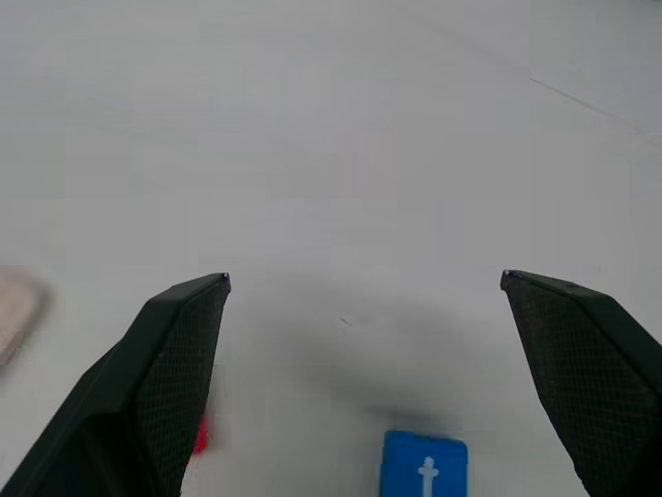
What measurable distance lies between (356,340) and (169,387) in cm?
11.1

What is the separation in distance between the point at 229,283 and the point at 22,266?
0.342ft

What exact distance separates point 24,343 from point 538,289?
16.7cm

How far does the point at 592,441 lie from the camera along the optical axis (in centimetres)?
6.8

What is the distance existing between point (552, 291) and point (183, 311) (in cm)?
7.3

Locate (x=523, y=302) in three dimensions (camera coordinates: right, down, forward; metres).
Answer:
(0.045, 0.013, 0.094)

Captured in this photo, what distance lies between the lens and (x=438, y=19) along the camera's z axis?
0.284m

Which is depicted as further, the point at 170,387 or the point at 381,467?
the point at 381,467

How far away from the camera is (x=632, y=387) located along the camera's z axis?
0.061 metres

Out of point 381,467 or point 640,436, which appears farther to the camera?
point 381,467

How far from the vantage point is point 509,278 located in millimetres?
101

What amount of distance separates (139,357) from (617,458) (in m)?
0.076

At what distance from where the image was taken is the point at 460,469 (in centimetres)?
13.8

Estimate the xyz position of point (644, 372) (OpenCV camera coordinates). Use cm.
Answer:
(4.7, 1.9, 6.0)

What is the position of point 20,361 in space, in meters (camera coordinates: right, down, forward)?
(-0.109, 0.041, 0.142)

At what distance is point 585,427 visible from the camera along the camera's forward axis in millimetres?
70

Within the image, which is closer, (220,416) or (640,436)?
(640,436)

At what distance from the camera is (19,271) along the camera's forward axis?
5.98 inches

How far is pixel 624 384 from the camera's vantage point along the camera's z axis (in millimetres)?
62

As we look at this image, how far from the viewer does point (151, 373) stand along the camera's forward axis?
62 millimetres
